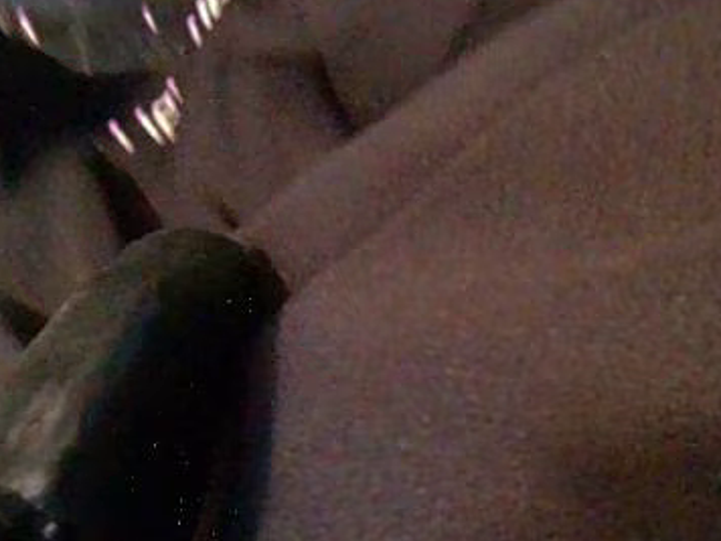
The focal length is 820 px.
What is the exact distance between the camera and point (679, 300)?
0.064 metres

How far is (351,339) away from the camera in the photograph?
8.0 centimetres

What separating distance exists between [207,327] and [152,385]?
0.039 ft

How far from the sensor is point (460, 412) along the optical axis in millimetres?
71

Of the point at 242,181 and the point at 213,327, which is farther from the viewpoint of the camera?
the point at 242,181

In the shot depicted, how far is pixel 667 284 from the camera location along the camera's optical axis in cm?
6.5

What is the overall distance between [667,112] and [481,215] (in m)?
0.020

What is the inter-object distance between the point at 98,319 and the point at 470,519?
0.119 ft

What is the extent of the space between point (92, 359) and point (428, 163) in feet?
0.134

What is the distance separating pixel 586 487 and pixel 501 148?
34mm

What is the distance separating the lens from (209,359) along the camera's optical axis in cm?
8.0

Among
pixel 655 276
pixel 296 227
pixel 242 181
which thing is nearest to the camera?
pixel 655 276

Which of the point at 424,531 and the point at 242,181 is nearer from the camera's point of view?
the point at 424,531

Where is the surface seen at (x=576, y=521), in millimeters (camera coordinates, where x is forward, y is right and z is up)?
(63, 17, -20)

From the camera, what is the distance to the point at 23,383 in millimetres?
66

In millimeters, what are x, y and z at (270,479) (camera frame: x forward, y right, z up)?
(79, -9, -20)

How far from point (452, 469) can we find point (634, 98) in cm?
3.7

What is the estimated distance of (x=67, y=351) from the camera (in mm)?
69

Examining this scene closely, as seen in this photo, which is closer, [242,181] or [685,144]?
[685,144]

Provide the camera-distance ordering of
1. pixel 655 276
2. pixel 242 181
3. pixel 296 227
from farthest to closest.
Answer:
pixel 242 181 > pixel 296 227 > pixel 655 276

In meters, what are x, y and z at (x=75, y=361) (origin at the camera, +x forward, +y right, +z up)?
(0.067, -0.023, -0.007)

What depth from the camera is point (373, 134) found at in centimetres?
9.6

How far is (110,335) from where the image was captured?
0.070m
